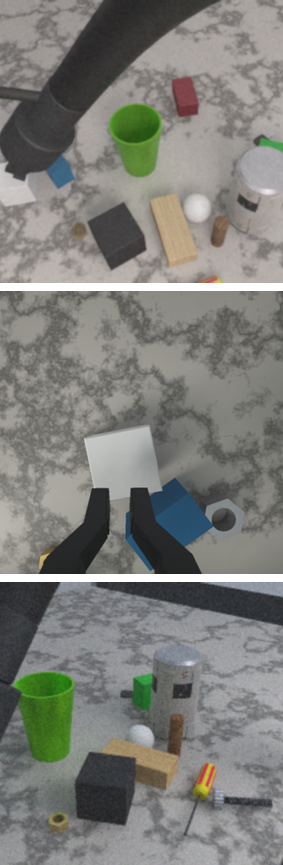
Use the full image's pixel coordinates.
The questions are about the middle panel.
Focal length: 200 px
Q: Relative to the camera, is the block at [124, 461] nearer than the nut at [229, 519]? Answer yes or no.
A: yes
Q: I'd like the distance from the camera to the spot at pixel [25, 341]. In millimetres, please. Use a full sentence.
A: The z-distance from the camera to the spot at pixel [25, 341] is 173 mm.
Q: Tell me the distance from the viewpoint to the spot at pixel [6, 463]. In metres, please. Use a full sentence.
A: The depth of the spot at pixel [6, 463] is 0.177 m.
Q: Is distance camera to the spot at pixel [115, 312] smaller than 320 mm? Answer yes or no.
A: yes
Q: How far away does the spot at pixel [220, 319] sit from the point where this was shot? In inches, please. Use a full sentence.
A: Along the camera's viewing axis, the spot at pixel [220, 319] is 7.3 in out.
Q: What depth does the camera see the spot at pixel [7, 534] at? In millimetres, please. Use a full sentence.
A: The distance from the camera to the spot at pixel [7, 534] is 180 mm.
